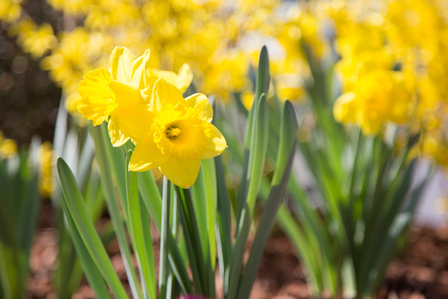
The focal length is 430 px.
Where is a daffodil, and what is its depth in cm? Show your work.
Position in the image: (121, 91)
Endpoints: (84, 116), (187, 66)
Size in pixels = √((187 - 84)² + (116 - 66)²) = 114 px
True size ≈ 9.8 cm
Depth = focal length × true size / size in pixels = 430 × 9.8 / 114 = 37.0 cm
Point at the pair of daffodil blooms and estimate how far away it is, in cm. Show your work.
Position in the image: (152, 115)
Endpoints: (95, 69), (207, 158)
Size in pixels = √((207 - 95)² + (158 - 69)²) = 143 px
True size ≈ 12.0 cm
Depth = focal length × true size / size in pixels = 430 × 12.0 / 143 = 36.1 cm
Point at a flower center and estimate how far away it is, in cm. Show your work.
Position in the image: (174, 129)
Endpoints: (158, 111), (203, 150)
Size in pixels = √((203 - 158)² + (150 - 111)²) = 60 px
True size ≈ 4.9 cm
Depth = focal length × true size / size in pixels = 430 × 4.9 / 60 = 35.1 cm
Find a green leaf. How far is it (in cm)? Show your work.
Position in the image: (88, 229)
Endpoints: (57, 161), (118, 296)
Size in pixels = √((118 - 57)² + (296 - 161)²) = 148 px
True size ≈ 14.3 cm
Depth = focal length × true size / size in pixels = 430 × 14.3 / 148 = 41.5 cm
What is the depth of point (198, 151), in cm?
35.6
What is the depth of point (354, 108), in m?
0.612
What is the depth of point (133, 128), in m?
0.360
